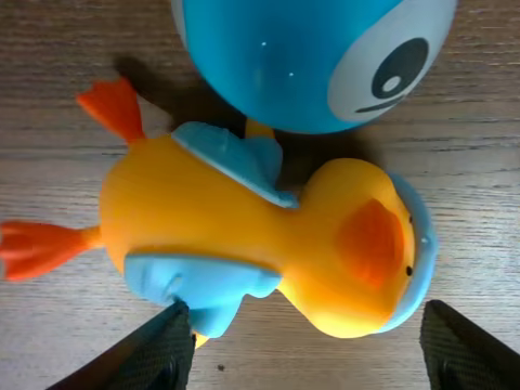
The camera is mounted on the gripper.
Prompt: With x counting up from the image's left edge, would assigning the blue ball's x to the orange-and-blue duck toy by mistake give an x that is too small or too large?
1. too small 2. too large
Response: 2.

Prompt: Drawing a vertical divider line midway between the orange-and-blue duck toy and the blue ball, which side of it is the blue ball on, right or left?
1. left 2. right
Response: 2.

